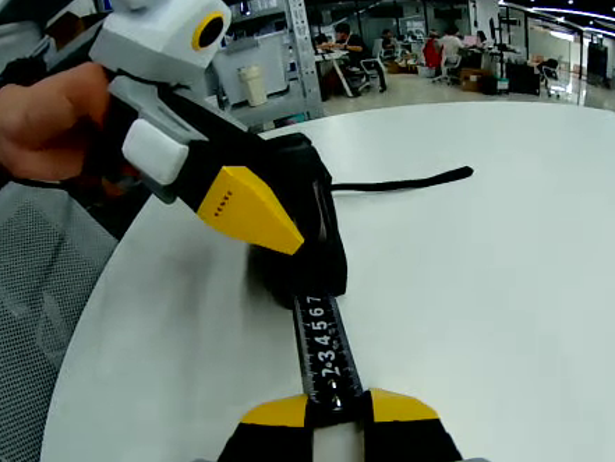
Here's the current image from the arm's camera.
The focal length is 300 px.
the black tape measure span across (inches)	0.9
estimated depth of the black tape measure (inches)	4.6
